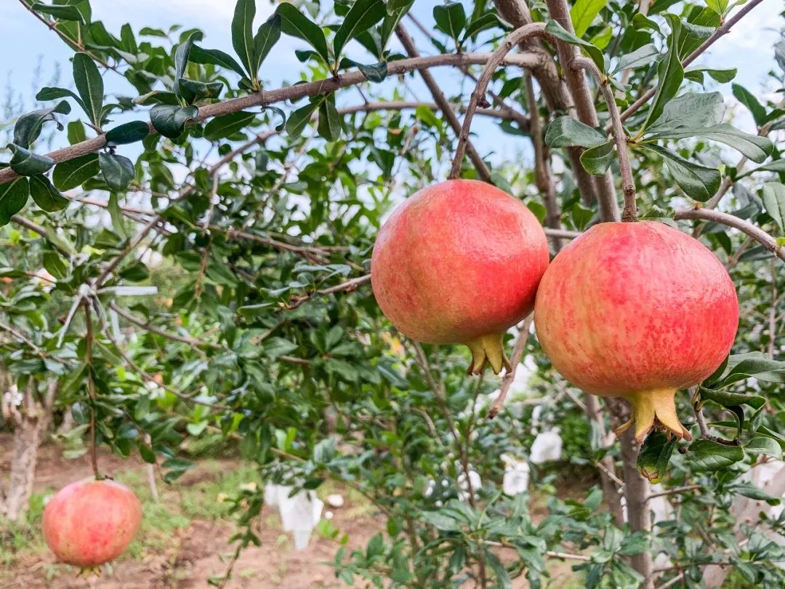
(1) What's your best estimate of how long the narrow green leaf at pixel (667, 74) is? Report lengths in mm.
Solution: approx. 50 mm
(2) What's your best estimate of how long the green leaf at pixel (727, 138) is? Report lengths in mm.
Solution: approx. 57 mm
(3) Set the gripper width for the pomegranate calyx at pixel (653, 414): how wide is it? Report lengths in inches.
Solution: approx. 1.0 in
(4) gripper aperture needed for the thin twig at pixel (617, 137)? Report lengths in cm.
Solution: approx. 0.6 cm
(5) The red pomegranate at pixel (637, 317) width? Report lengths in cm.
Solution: approx. 8.3 cm
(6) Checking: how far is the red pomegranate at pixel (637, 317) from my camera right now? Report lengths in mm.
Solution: approx. 329 mm
